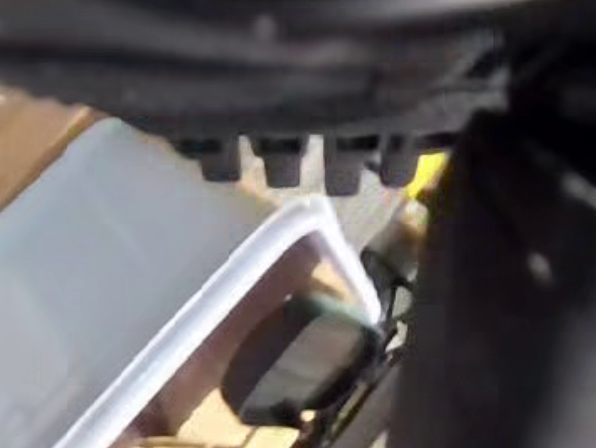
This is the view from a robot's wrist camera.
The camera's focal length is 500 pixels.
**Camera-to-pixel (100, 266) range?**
47.4 cm

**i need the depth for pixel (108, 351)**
42.5 cm

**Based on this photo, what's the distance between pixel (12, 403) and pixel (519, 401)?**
50.4 cm

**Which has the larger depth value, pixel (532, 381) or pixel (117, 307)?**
pixel (117, 307)

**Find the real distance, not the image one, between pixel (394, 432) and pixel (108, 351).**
40.9 cm

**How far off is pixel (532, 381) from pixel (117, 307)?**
44.1 cm

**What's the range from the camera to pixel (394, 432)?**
6.3 cm

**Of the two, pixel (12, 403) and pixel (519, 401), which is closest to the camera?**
pixel (519, 401)

